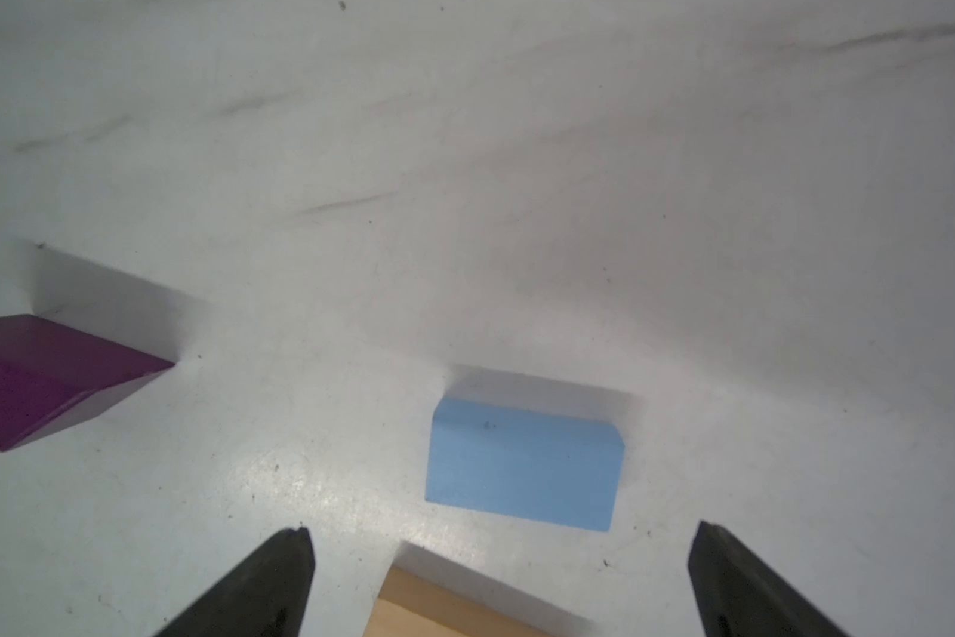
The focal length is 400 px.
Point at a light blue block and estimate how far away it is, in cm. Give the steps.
Pixel: (515, 462)
Endpoints: (430, 447), (619, 479)
Size in pixels = sqrt((619 - 430)^2 + (479 - 447)^2) = 192 px
True size: about 5.9 cm
Distance from the camera = focal length * true size / size in pixels = 400 * 5.9 / 192 = 12.3 cm
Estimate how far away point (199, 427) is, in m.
0.145
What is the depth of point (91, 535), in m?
0.155
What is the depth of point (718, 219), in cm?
12.5
